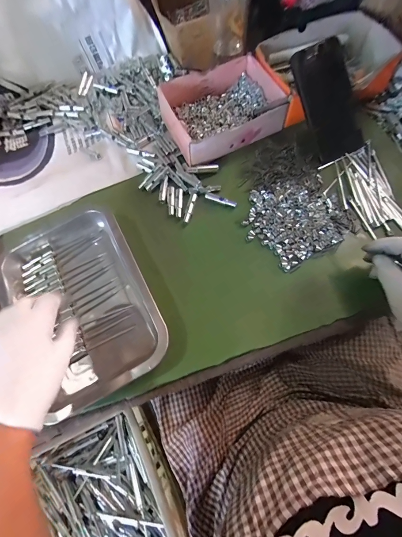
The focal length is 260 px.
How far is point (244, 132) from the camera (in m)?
0.398
